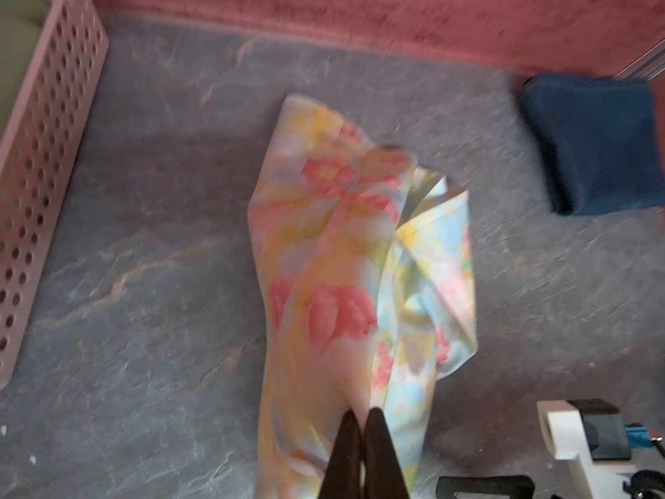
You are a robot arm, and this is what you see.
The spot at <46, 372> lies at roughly 264 mm from the camera.
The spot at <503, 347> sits 357 mm from the camera.
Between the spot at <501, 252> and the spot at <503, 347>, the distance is 114 mm.
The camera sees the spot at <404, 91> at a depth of 422 mm.
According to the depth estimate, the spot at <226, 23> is 385 mm from the camera.
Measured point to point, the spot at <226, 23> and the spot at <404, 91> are 234 mm apart.
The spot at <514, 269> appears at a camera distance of 390 mm.
